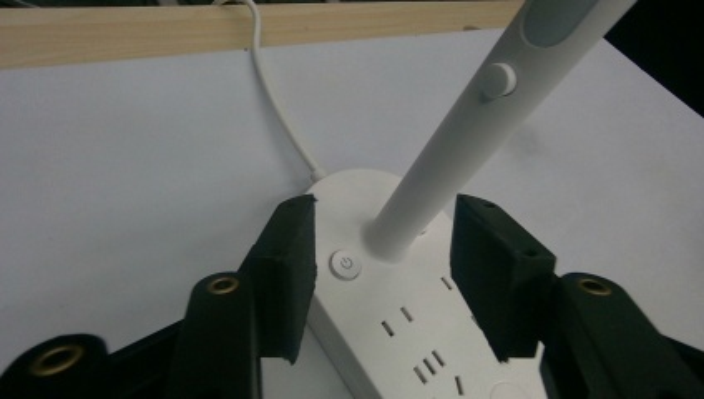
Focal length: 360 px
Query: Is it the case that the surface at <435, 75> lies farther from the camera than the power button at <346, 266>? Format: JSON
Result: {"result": true}
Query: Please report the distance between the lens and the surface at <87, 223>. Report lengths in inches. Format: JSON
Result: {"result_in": 7.2}
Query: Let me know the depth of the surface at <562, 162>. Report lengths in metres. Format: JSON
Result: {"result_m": 0.346}
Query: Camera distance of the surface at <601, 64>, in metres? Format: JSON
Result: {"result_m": 0.511}
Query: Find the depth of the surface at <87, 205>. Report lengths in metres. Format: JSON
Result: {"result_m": 0.189}
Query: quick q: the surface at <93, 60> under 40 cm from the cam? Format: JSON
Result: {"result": true}
